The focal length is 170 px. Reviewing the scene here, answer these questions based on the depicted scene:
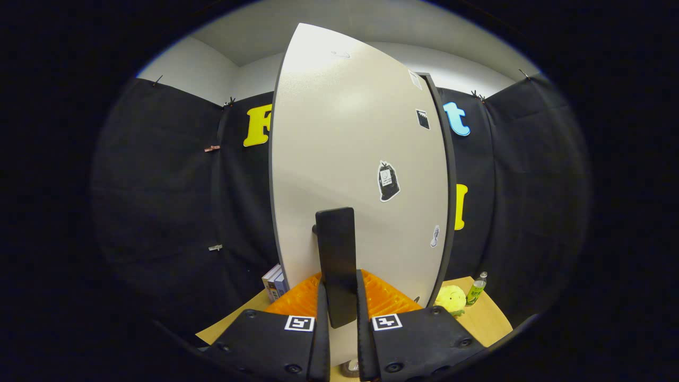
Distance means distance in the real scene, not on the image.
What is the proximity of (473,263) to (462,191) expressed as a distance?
0.631m

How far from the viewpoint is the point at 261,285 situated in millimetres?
916

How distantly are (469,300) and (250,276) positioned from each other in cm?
123.6

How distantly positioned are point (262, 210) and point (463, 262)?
136.1 centimetres

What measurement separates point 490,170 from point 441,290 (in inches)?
35.90

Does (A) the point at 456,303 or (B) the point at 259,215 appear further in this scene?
(B) the point at 259,215

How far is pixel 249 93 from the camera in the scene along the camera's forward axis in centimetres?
87.2

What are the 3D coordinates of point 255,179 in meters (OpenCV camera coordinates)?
(-0.494, -0.119, 0.895)

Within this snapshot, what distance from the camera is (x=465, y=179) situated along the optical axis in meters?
0.878

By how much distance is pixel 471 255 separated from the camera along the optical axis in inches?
35.70

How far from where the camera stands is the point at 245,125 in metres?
0.873

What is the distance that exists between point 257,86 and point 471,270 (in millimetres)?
2162

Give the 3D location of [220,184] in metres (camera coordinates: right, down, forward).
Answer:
(-0.751, -0.092, 0.871)

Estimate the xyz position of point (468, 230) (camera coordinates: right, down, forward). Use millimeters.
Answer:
(814, 242, 899)

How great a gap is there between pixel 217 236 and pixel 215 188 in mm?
355

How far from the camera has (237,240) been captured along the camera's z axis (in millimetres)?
894

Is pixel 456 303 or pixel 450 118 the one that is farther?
pixel 450 118

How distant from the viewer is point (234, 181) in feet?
2.855

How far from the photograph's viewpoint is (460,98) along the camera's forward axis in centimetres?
81.4

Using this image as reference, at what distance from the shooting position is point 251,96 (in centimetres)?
86.6
